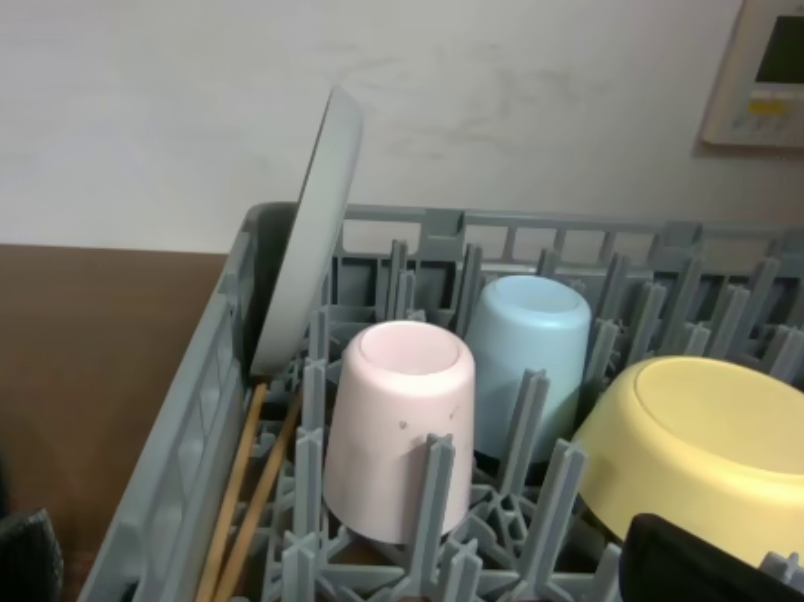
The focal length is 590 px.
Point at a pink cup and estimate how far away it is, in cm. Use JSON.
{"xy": [396, 427], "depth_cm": 24.5}
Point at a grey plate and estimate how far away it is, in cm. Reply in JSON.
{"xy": [305, 236], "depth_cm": 28.4}
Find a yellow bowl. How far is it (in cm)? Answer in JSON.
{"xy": [723, 463], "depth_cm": 22.5}
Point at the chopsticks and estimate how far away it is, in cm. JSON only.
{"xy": [249, 519], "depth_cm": 28.2}
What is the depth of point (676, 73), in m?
0.531
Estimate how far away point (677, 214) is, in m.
0.598
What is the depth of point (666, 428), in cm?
24.2
